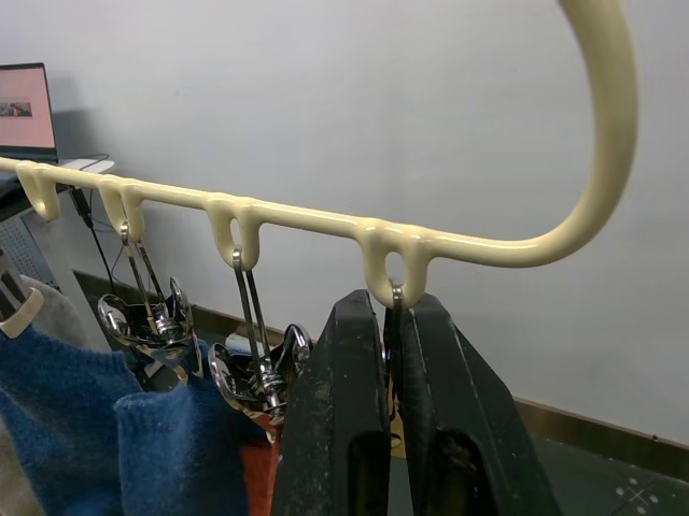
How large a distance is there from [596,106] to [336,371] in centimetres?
6.1

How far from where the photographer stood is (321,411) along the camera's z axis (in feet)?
0.208

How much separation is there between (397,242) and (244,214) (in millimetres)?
39

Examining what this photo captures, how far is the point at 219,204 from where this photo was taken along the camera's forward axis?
103 mm

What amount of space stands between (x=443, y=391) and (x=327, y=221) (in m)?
0.043

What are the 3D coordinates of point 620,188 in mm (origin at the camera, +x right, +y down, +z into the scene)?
(46, -11, 69)

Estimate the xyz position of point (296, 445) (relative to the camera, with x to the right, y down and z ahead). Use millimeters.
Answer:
(-7, 27, 60)

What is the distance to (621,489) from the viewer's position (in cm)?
87.3

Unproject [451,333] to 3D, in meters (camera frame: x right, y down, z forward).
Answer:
(0.019, 0.014, 0.076)

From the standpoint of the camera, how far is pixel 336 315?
8.3 cm

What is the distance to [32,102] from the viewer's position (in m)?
0.970

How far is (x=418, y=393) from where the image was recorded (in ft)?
0.226

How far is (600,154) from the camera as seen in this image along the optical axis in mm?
70

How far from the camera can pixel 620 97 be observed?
2.56 inches

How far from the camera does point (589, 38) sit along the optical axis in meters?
0.065

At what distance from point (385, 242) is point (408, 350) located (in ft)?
0.073
